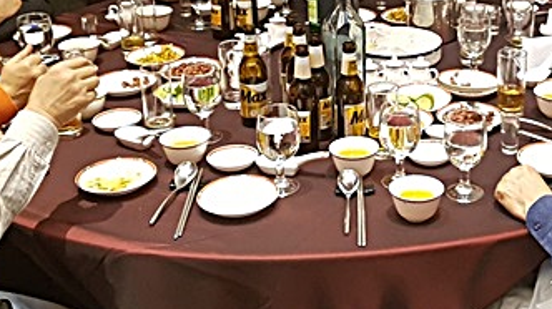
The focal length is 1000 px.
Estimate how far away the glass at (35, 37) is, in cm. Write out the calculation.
Opposite edges: (36, 12), (36, 53)
Actual span ≈ 9.9 cm
Span in the image = 53 - 12 = 41 px
Distance from the camera = focal length · actual span / span in the image = 1000 · 9.9 / 41 = 241.5 cm
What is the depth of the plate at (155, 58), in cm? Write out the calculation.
Opposite edges: (124, 55), (185, 55)
Actual span ≈ 14.0 cm
Span in the image = 185 - 124 = 61 px
Distance from the camera = focal length · actual span / span in the image = 1000 · 14.0 / 61 = 229.5 cm
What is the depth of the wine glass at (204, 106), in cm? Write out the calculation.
Opposite edges: (206, 62), (212, 140)
Actual span ≈ 16.0 cm
Span in the image = √((212 - 206)² + (140 - 62)²) = 78 px
Distance from the camera = focal length · actual span / span in the image = 1000 · 16.0 / 78 = 205.1 cm
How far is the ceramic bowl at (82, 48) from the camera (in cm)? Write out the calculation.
Opposite edges: (57, 46), (100, 50)
Actual span ≈ 10.8 cm
Span in the image = √((100 - 57)² + (50 - 46)²) = 43 px
Distance from the camera = focal length · actual span / span in the image = 1000 · 10.8 / 43 = 251.2 cm
